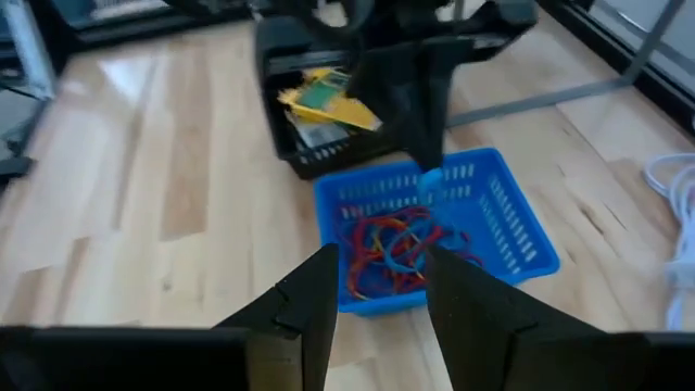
For this image, is the point at (316, 361) less than 200 mm away from the camera? Return a boolean. True
Which has more distance from the camera: the point at (393, 284) or the point at (125, 25)? The point at (125, 25), by depth.
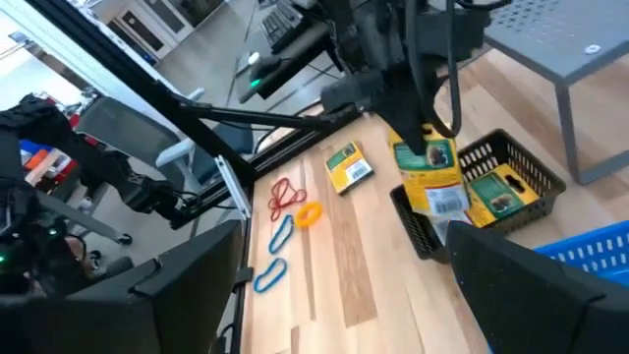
For this image, is the point at (120, 237) less than 2000 mm away from the camera? Return a boolean. False
Which has more distance from the camera: the point at (339, 214) or the point at (575, 224)? The point at (339, 214), by depth.
